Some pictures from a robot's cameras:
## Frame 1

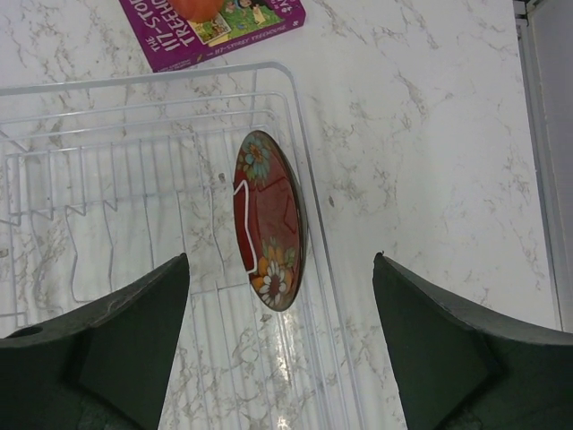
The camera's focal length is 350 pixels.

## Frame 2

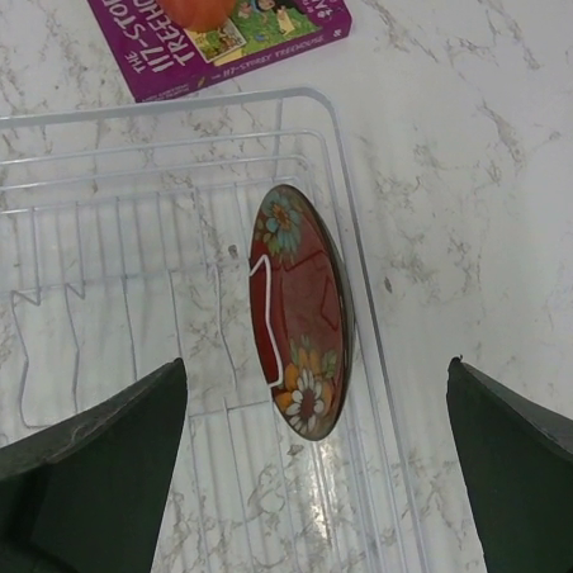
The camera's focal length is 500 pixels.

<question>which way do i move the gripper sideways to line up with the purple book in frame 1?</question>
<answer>Left.</answer>
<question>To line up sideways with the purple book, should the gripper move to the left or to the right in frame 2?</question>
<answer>Left.</answer>
